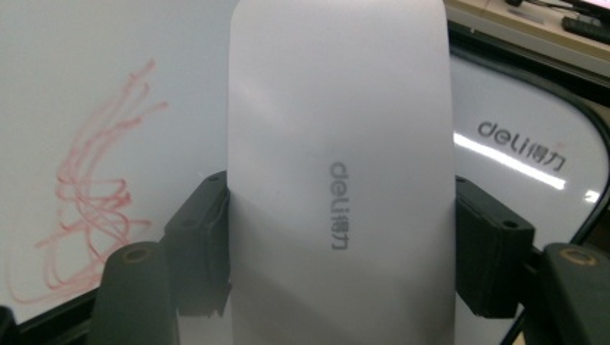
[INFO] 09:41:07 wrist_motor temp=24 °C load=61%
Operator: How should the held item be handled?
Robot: Grip it firmly by its sides and keep its wiping face flat against the surface.
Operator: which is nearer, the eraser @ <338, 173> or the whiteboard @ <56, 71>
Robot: eraser
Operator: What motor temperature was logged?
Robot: 24 °C
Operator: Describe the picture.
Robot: A dark gripper holds a white deli eraser over a whiteboard with red scribbles on it.
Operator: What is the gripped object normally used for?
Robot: Wiping off marker
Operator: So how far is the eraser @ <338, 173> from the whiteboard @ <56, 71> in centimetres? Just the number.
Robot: 20.0
